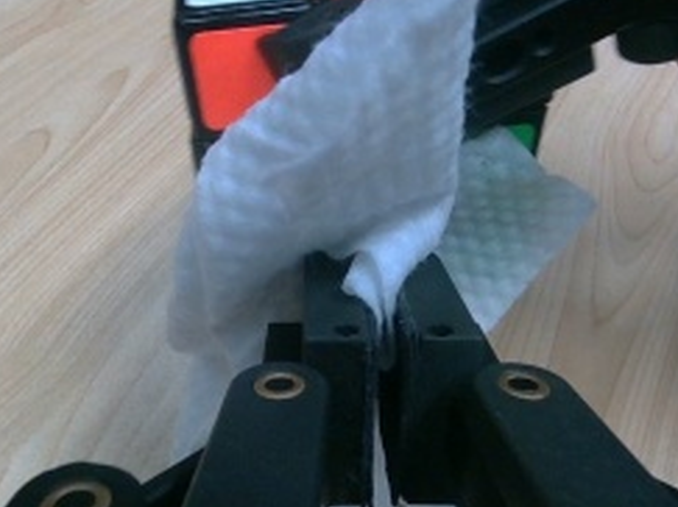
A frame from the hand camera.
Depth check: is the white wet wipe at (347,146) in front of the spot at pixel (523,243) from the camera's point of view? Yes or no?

yes

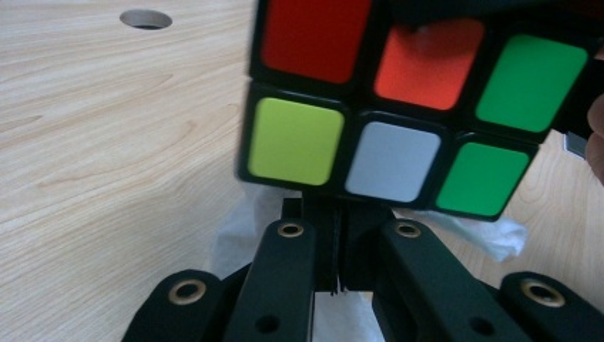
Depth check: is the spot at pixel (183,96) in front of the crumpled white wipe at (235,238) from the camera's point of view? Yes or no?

no

